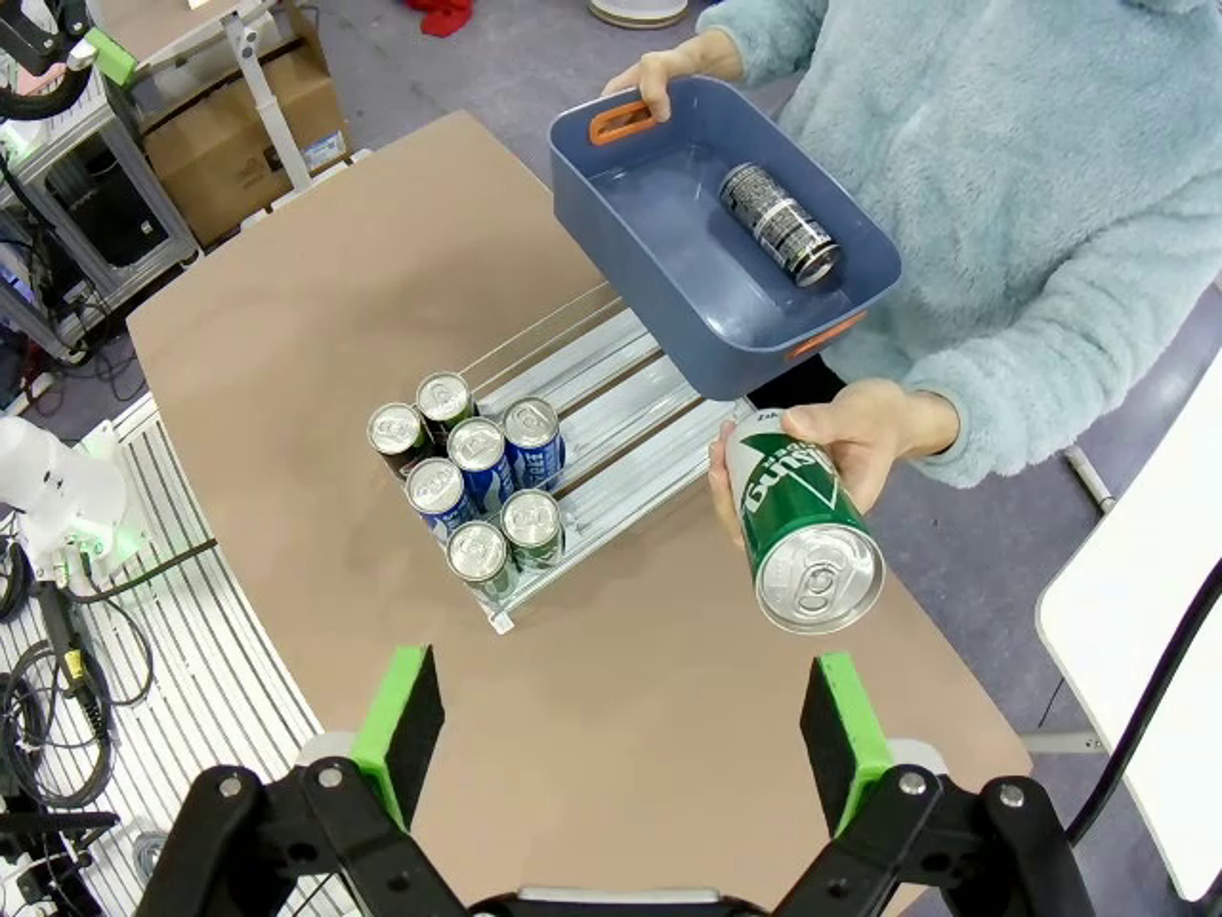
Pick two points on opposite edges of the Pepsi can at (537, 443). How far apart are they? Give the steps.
Physical span ~ 5.0 cm
Endpoints: (508, 450), (562, 438)
Span in pixels = sqrt((562 - 508)**2 + (450 - 438)**2) = 55 px
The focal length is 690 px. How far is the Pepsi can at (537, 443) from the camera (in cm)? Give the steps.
Depth = focal length * physical span / span in pixels = 690 * 5.0 / 55 = 62.7 cm
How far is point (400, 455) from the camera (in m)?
0.62
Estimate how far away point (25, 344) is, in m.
1.72
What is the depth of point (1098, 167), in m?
0.42
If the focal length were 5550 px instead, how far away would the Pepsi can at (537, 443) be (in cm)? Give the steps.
Depth = focal length * physical span / span in pixels = 5550 * 5.0 / 55 = 504.5 cm
